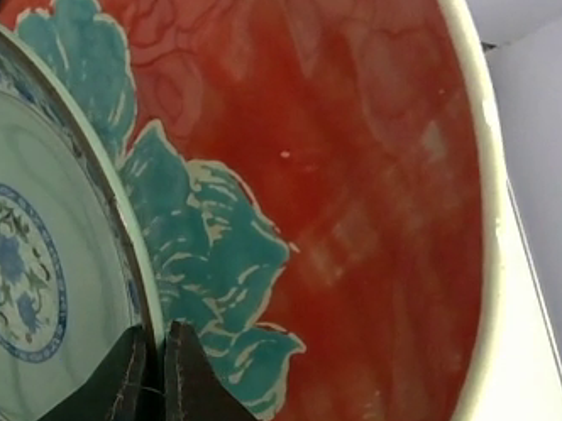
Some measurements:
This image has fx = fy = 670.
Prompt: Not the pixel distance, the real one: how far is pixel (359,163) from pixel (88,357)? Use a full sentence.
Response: The distance separating pixel (359,163) and pixel (88,357) is roughly 8.8 centimeters.

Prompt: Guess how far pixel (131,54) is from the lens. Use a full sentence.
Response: In this image, the depth of pixel (131,54) is roughly 19.8 centimeters.

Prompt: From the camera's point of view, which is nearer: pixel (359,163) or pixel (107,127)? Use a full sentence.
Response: Of pixel (359,163) and pixel (107,127), the lower depth value goes to pixel (359,163).

